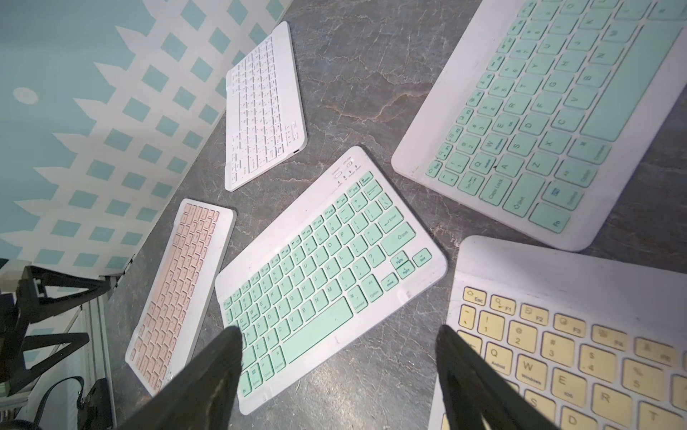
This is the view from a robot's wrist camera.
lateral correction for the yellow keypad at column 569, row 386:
13.4 centimeters right
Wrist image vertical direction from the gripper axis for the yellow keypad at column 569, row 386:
Down
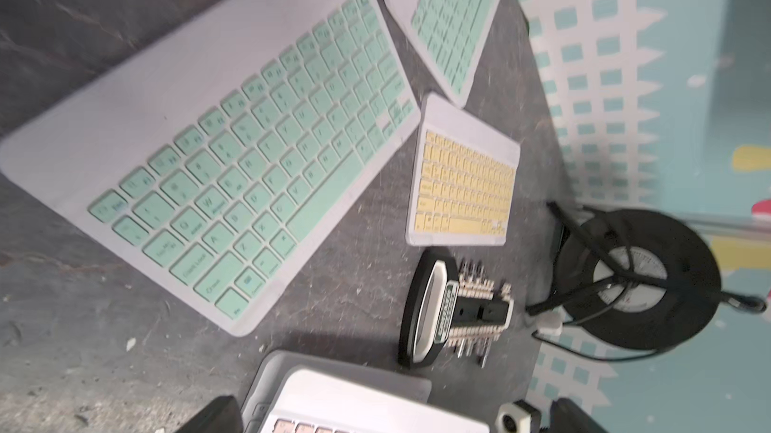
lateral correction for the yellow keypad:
9.2 centimeters right
